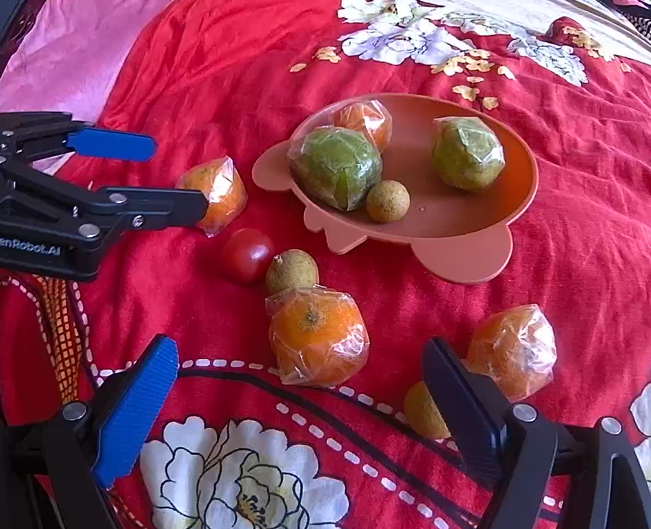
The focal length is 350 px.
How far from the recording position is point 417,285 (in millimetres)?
161

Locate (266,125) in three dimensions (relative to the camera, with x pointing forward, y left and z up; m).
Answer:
(0.243, 0.044, 0.105)

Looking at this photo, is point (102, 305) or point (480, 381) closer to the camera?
point (480, 381)

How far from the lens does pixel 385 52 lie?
0.961 ft

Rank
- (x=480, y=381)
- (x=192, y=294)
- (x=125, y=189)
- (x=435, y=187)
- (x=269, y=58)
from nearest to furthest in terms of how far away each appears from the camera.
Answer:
(x=480, y=381) < (x=125, y=189) < (x=192, y=294) < (x=435, y=187) < (x=269, y=58)

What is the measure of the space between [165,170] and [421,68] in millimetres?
241

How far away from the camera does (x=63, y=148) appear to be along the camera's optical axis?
5.82 inches

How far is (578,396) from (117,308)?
231 millimetres

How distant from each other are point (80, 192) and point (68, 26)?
16.93 inches

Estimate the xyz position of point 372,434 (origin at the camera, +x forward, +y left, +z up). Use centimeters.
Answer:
(12.9, -2.0, -7.0)

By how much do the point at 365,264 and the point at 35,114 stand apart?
0.215 m

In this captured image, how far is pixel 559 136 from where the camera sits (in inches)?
8.03

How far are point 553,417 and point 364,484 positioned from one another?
0.270ft

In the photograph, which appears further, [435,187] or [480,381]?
[435,187]

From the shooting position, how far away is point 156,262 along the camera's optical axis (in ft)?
0.588

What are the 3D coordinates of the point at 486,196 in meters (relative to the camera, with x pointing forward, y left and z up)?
(0.178, -0.092, 0.037)

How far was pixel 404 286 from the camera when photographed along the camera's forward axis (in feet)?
0.532

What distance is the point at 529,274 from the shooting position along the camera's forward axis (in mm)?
148

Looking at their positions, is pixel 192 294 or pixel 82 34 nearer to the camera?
pixel 192 294

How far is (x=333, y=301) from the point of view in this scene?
14.0cm

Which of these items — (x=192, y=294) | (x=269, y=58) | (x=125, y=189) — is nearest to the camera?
(x=125, y=189)

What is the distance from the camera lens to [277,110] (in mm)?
253

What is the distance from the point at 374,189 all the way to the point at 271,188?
5.9 cm
